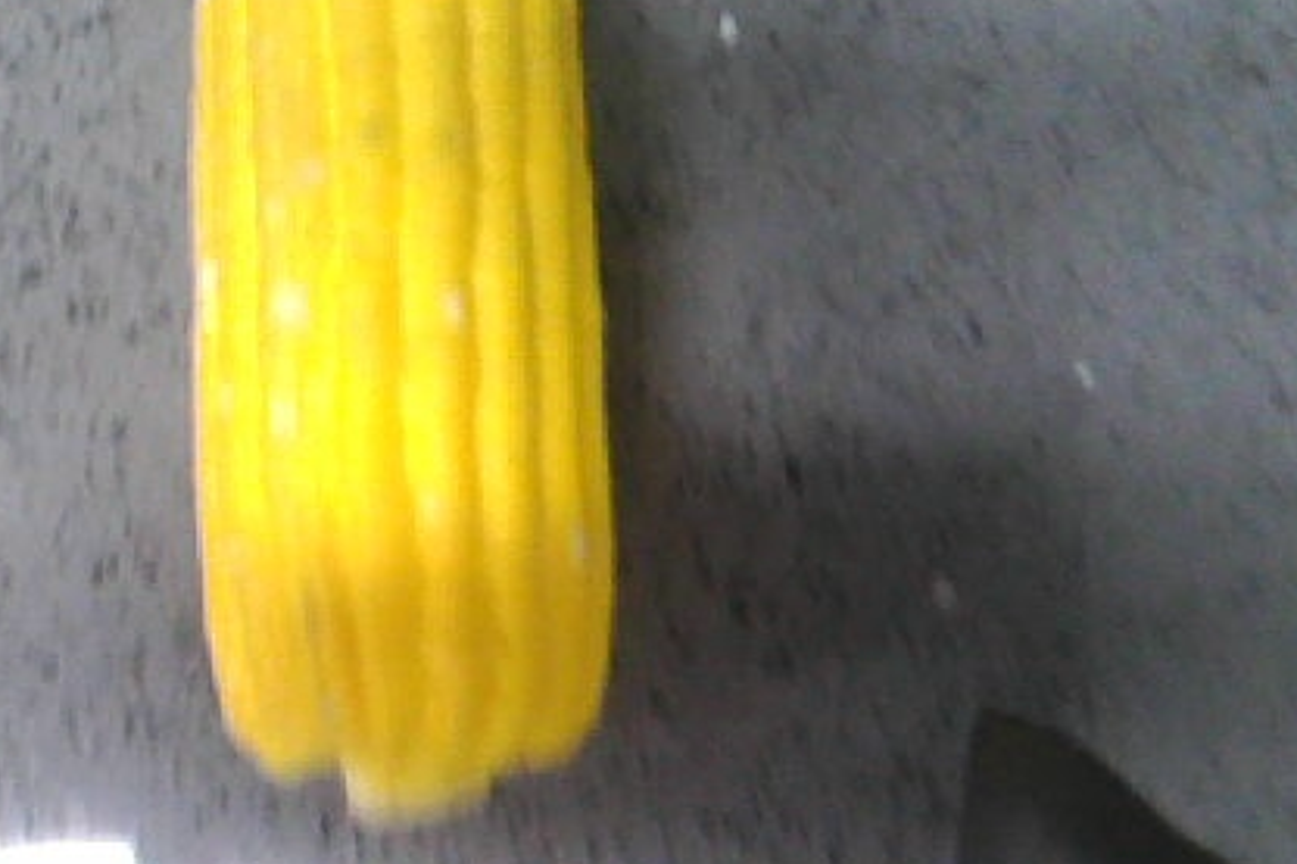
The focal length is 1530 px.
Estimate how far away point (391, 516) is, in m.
0.172
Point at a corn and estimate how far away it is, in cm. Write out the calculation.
Pixel: (400, 319)
Endpoints: (196, 292), (595, 284)
Size in pixels = sqrt((595 - 196)^2 + (292 - 284)^2) = 399 px
Actual size ≈ 4.8 cm
Distance = focal length * actual size / size in pixels = 1530 * 4.8 / 399 = 18.4 cm
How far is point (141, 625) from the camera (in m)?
0.213
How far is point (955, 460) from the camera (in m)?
0.219
